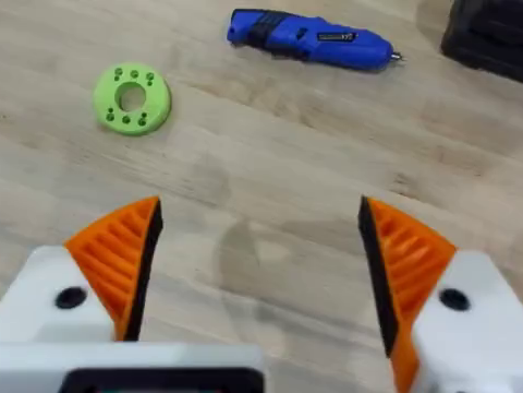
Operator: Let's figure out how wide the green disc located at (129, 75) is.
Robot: around 0.092 m
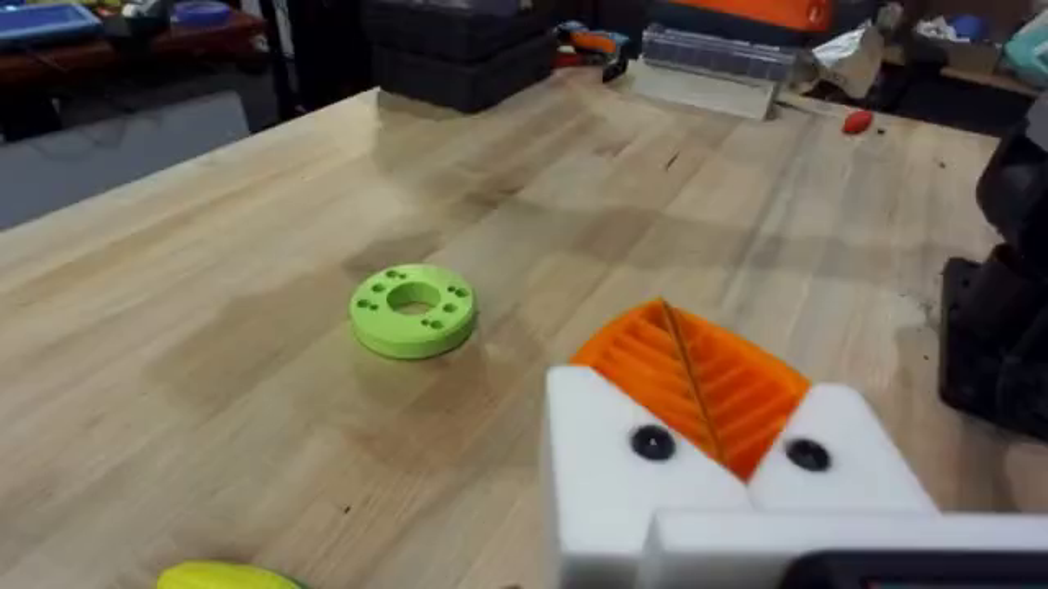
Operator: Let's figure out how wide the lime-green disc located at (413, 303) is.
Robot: around 0.088 m
